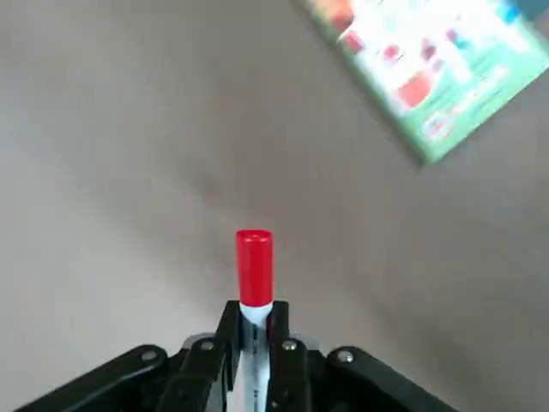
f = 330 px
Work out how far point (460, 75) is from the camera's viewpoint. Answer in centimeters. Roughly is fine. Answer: 36
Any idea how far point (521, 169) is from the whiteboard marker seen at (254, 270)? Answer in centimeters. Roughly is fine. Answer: 39
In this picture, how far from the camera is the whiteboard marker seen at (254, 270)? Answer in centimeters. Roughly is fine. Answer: 14
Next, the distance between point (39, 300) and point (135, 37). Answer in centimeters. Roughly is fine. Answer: 27
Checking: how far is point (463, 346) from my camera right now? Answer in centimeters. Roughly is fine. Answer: 37
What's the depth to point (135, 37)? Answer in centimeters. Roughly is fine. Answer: 33
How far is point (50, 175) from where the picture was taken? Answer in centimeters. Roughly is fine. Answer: 32
